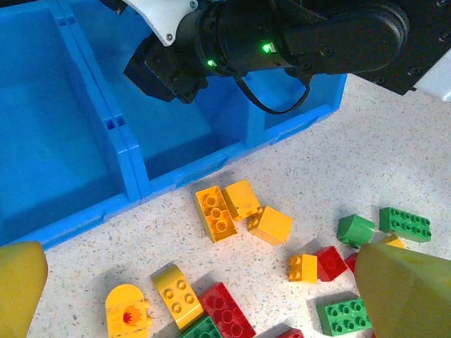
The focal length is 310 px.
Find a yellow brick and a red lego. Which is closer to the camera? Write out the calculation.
Yellow brick: at (268, 225), depth ≈ 37.3 cm
Red lego: at (220, 306), depth ≈ 33.7 cm
Compare the depths: 33.7 < 37.3
Closer: red lego
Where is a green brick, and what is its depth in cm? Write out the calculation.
Position in the image: (408, 226)
Opposite edges: (401, 236), (408, 213)
Size in the image = √((408 − 401)² + (236 − 213)²) = 24 px
Physical size ≈ 3.4 cm
Depth = focal length × physical size / size in the image = 310 × 3.4 / 24 = 43.9 cm
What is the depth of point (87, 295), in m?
0.332
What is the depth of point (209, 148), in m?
0.430
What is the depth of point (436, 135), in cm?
53.5
